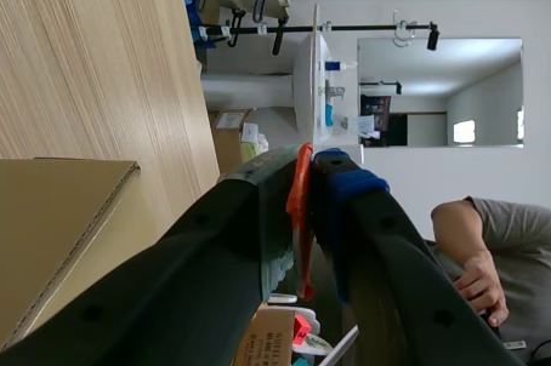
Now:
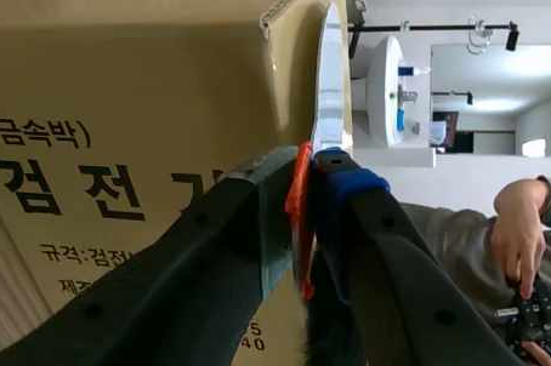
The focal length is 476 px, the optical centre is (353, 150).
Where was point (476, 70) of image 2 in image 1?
[404, 59]
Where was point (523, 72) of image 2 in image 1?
[450, 57]
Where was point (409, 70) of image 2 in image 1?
[336, 65]
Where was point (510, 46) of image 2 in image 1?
[431, 46]
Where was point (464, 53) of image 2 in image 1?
[390, 46]
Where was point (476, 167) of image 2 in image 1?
[407, 162]
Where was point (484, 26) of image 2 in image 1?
[406, 26]
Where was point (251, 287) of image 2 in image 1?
on the gripper
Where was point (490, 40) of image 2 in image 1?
[414, 35]
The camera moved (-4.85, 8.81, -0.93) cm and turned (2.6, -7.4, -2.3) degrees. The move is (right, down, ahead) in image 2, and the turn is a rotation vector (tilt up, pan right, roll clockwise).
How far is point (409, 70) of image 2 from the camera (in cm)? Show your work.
Match in image 1: (336, 65)
Lens distortion: small
Without the rotation = (336, 65) rotated by (-2.6, 7.4, 2.3) degrees = (401, 87)
Disparity in y = 87 - 70 = 17 px
Pixels from centre = 87 - 150 = -63 px
Depth = (focal length × move down - pixels from centre × move ahead) / disparity = (476 × 8.81 - (-63) × (-0.93)) / 17 = (4193.56 - 58.59) / 17 = 4134.97 / 17 = 243.2 cm
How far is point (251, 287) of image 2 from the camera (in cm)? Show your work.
Match in image 1: it moves with the camera, so can't triangulate
Depth by eye ≈ 9.4 cm
